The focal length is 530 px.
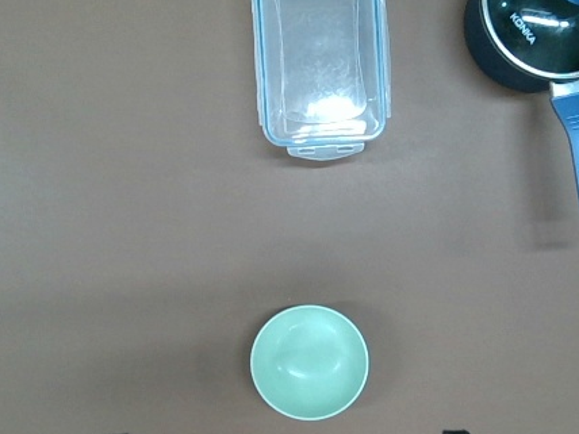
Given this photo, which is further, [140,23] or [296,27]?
[140,23]

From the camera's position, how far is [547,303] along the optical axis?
60.9 centimetres

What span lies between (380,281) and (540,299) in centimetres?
19.5

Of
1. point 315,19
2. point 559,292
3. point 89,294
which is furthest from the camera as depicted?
point 89,294

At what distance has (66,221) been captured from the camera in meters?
0.648

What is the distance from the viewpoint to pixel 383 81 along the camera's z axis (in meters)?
0.556

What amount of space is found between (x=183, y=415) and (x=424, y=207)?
0.391 metres

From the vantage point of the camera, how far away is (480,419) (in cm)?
61.8

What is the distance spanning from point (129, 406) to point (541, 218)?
554mm

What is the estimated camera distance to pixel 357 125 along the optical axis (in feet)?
1.840

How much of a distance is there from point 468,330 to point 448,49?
335 mm

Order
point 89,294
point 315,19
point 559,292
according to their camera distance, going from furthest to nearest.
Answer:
point 89,294 → point 559,292 → point 315,19

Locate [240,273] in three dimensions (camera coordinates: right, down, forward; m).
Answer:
(-0.059, 0.069, 0.635)

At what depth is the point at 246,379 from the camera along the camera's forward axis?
0.637 m

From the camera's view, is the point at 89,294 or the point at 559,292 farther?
the point at 89,294

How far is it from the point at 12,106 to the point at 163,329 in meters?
0.319

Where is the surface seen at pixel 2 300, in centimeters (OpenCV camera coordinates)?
(-35.2, 10.4, 65.6)

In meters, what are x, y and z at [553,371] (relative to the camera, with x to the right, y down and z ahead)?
(0.324, 0.189, 0.610)

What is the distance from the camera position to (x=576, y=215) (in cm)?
60.4

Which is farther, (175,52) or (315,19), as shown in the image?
(175,52)

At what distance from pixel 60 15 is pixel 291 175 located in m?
0.327

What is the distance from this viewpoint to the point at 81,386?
0.652m

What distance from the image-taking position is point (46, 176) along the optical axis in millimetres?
648
